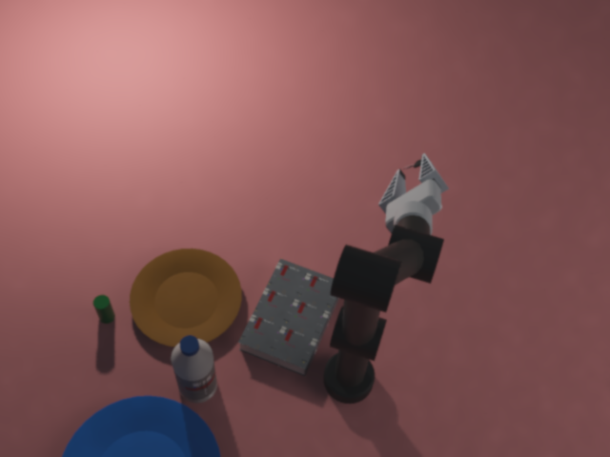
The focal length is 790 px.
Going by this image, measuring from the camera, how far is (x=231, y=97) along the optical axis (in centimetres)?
172.4

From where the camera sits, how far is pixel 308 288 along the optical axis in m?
1.440

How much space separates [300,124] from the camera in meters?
1.690

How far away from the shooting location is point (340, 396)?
1.334 m

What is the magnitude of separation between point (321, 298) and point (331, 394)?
176mm

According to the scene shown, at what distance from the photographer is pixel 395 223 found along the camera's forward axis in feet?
3.878

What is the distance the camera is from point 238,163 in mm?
1628

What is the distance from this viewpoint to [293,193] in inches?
62.66

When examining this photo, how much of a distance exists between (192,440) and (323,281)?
1.197 feet

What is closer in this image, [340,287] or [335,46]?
[340,287]

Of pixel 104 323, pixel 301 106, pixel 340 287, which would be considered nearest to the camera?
pixel 340 287

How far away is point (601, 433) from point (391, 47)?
3.123 feet

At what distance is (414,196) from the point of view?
1233mm

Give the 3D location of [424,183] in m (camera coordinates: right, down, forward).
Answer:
(0.188, -0.071, 1.248)

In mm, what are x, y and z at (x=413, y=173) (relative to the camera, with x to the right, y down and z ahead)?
(222, -112, 1629)

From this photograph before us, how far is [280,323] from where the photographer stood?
140.0 cm

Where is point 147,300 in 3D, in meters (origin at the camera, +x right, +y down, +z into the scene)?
(-0.287, 0.131, 1.441)

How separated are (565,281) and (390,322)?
0.350 meters

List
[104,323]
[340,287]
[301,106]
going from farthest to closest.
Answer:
[301,106] → [104,323] → [340,287]

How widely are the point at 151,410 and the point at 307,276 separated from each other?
0.363 m

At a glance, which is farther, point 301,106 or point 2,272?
point 301,106

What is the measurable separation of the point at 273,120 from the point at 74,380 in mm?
678
